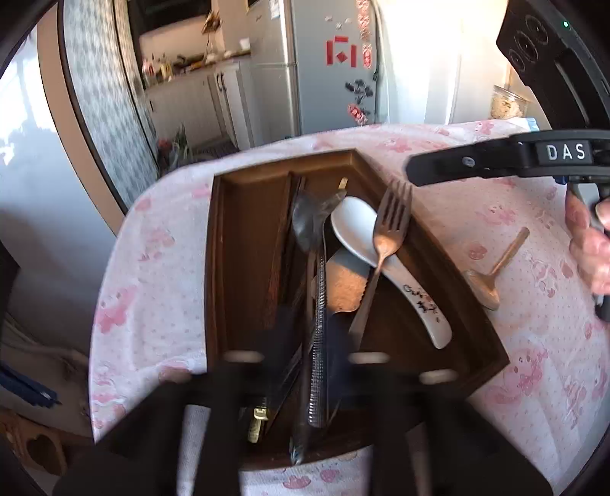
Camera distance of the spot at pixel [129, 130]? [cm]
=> 85 centimetres or so.
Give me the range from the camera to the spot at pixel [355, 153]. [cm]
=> Roughly 26 centimetres from the viewpoint.
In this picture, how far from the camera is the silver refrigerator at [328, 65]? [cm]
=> That's 63 centimetres.
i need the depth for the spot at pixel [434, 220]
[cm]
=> About 21 centimetres from the camera.
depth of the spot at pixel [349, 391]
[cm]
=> Close to 7 centimetres.
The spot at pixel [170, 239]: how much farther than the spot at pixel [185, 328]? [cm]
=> My estimate is 7 centimetres.
